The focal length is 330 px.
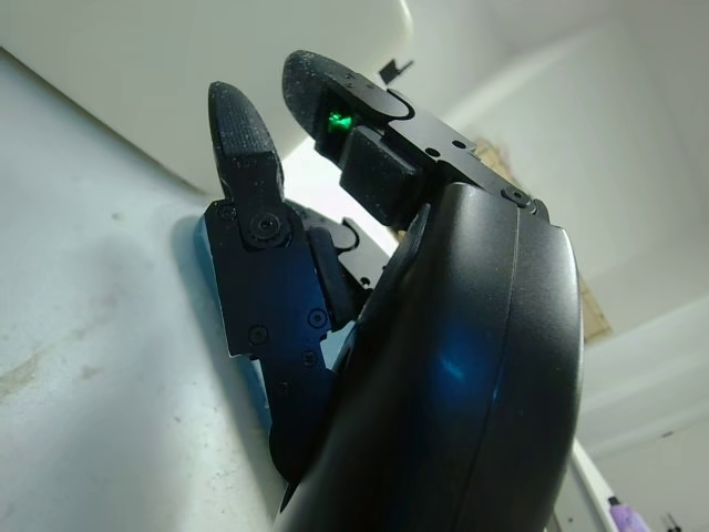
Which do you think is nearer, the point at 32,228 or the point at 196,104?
the point at 32,228

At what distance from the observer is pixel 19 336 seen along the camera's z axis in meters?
0.12

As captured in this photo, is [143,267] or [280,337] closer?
[280,337]

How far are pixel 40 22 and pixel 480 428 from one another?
0.28 meters

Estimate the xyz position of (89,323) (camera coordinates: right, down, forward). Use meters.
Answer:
(-0.112, 0.028, 0.146)

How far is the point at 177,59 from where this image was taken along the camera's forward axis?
0.664ft

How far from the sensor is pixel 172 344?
0.17m

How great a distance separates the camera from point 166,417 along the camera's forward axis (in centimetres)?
15.0

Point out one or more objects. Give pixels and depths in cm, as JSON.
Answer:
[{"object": "toaster wall", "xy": [165, 67], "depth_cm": 20.4}]

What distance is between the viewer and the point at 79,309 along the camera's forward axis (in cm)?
14.6

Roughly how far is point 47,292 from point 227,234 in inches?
4.64

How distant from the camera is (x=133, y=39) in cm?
19.2

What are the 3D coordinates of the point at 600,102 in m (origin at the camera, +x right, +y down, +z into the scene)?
(2.186, -1.336, 2.780)

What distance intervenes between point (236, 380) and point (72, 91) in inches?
7.97

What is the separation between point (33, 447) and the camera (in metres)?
0.11

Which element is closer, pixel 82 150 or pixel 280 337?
pixel 280 337

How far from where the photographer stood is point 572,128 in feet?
9.49

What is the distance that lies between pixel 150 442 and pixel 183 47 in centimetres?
21.4
